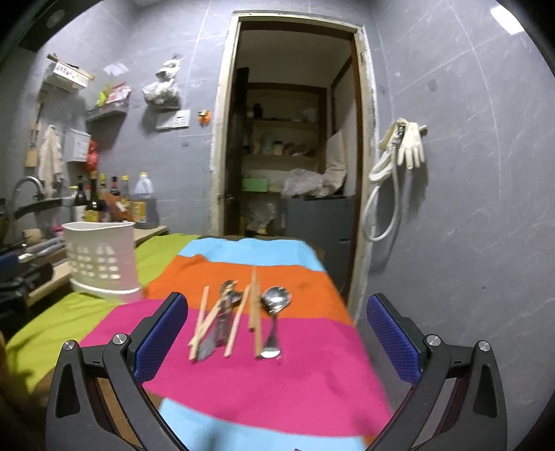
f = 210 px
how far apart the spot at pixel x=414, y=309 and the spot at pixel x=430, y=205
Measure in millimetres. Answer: Around 418 mm
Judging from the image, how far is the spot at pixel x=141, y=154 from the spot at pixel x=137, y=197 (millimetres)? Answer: Around 226 mm
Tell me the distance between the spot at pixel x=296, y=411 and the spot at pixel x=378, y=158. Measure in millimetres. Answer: Around 1019 mm
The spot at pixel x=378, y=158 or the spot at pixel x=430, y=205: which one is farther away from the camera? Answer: The spot at pixel x=378, y=158
